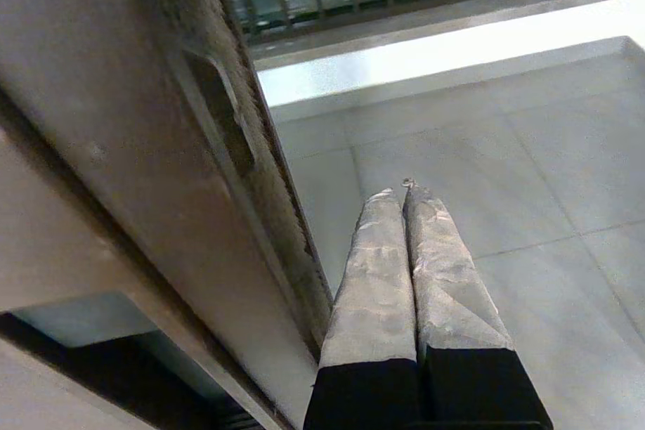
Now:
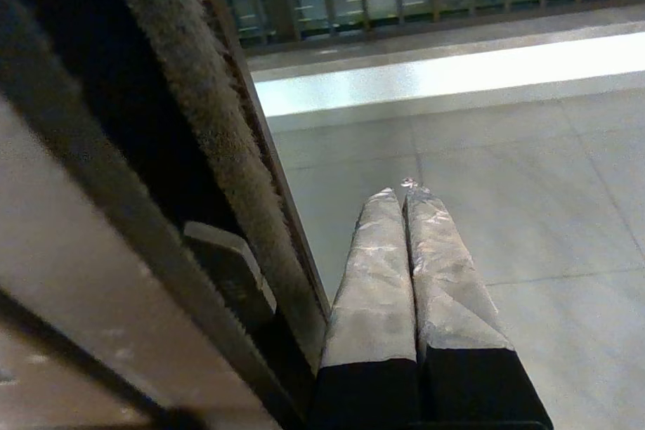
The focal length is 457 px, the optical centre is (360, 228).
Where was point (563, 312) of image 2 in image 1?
[501, 286]
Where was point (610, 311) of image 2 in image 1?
[545, 280]
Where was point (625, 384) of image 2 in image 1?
[563, 348]
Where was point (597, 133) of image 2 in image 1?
[523, 111]
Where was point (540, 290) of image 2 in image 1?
[478, 267]
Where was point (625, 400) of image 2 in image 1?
[563, 364]
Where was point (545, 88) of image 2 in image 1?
[472, 71]
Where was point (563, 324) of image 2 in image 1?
[501, 298]
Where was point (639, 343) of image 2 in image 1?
[573, 308]
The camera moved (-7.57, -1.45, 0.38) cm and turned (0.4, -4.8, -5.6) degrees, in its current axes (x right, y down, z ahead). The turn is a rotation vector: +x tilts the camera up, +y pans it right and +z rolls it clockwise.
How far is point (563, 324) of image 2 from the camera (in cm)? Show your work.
In image 1: (501, 298)
Lens distortion: small
With the camera's turn undone = (501, 298) rotated by (-0.4, 4.8, 5.6) degrees = (536, 319)
Parallax in x = 536 - 563 = -27 px
Pixels from centre = 536 - 360 = 176 px
Depth = (focal length * move right - pixels from centre * move ahead) / parallax = (457 * (-7.57) - 176 * 0.38) / (-27) = (-3459.49 - 66.88) / (-27) = -3526.37 / (-27) = 130.6 cm
